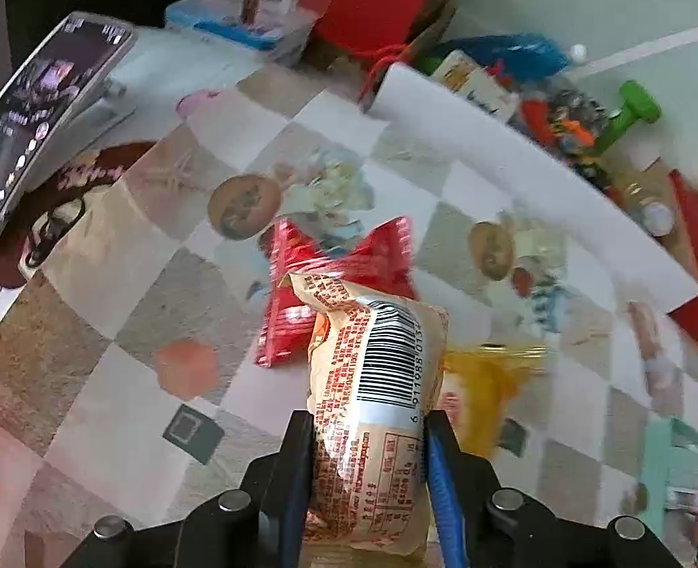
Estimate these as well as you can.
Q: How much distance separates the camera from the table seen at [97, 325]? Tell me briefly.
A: The depth of the table seen at [97, 325] is 17.5 centimeters.
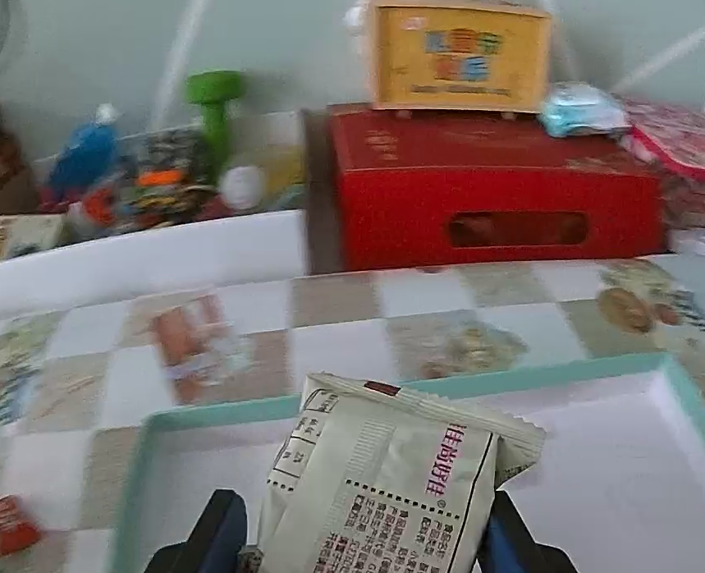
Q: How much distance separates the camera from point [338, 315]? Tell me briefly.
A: The depth of point [338, 315] is 33.4 centimeters.
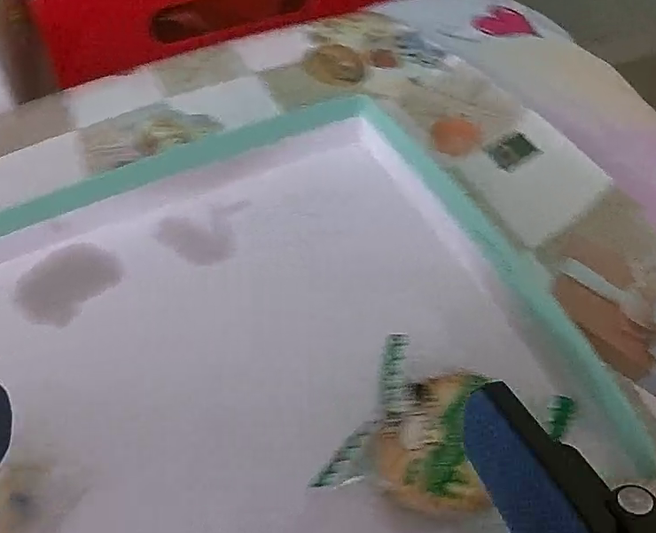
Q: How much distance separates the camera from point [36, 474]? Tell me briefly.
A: The depth of point [36, 474] is 18.2 centimeters.
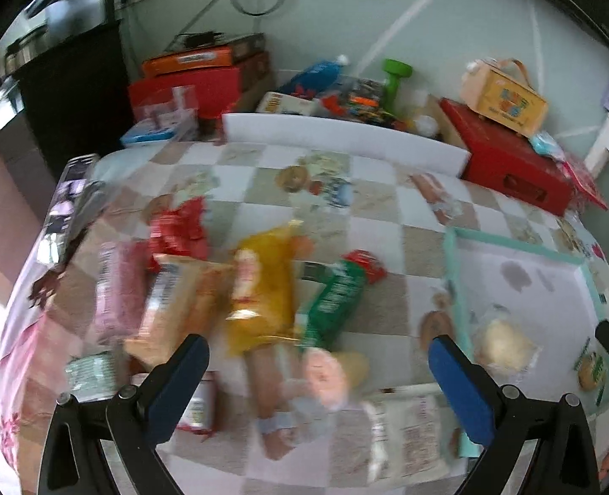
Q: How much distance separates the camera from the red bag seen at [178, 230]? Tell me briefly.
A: The depth of the red bag seen at [178, 230] is 21.0 centimeters.
